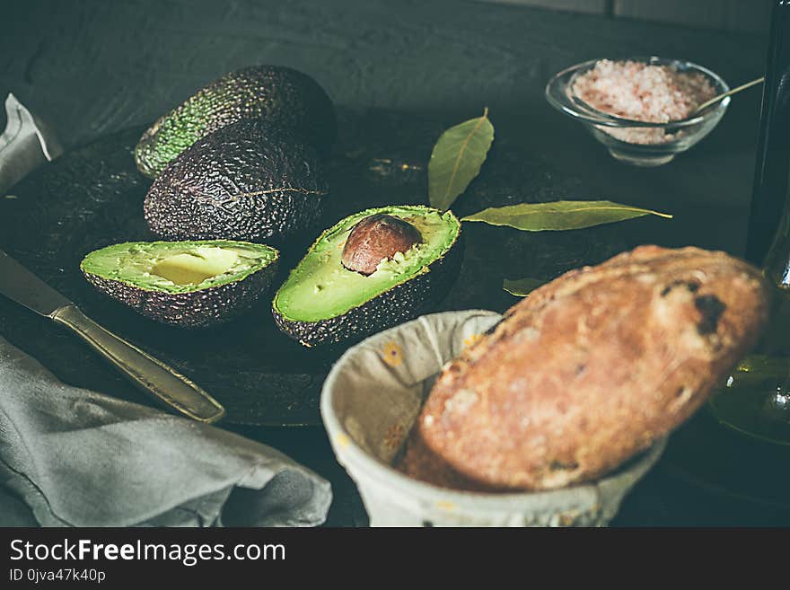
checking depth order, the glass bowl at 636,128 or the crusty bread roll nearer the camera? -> The crusty bread roll
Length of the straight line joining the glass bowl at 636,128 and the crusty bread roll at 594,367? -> 36.8 centimeters
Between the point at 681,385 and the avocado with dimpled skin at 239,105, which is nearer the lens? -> The point at 681,385
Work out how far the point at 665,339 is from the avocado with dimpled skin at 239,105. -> 38.3 centimeters
